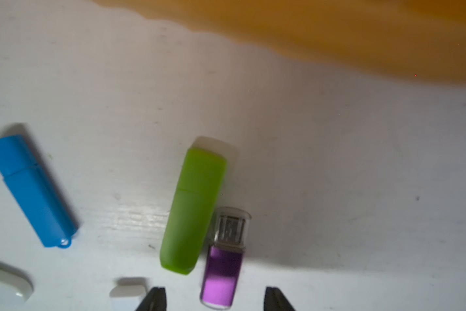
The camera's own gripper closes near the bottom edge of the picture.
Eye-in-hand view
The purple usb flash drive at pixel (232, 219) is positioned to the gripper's right.
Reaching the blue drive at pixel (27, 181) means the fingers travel 8.2 cm left, 4.1 cm up and 2.4 cm forward.
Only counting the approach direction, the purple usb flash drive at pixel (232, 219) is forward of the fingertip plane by 2.0 cm.
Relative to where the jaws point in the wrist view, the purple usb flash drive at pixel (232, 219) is 2.5 cm up.
